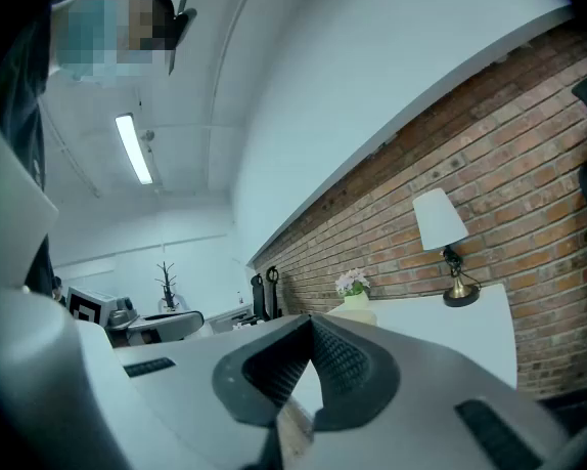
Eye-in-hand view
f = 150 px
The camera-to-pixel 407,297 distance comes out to 576 millimetres.
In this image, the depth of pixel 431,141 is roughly 412 millimetres.
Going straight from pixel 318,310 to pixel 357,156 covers 1204 millimetres.
